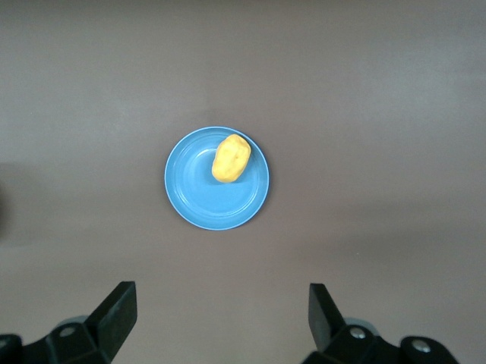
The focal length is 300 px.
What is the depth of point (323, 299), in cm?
12.9
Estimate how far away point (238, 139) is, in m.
0.535
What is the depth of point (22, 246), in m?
0.615
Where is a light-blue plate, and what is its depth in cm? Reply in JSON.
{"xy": [213, 205], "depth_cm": 58.2}
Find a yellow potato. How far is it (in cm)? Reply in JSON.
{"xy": [233, 151], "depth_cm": 52.4}
